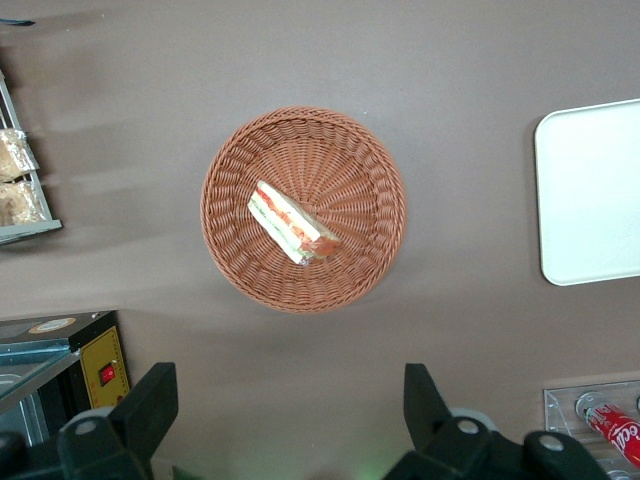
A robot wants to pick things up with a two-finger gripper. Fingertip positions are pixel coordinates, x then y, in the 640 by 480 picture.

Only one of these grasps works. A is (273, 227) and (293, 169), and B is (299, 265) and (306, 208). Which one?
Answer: B

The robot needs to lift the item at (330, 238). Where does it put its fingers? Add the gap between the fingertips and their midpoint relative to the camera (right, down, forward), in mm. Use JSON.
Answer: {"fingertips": [[286, 265], [309, 206]], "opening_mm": 86, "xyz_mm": [-33, -12, 518]}

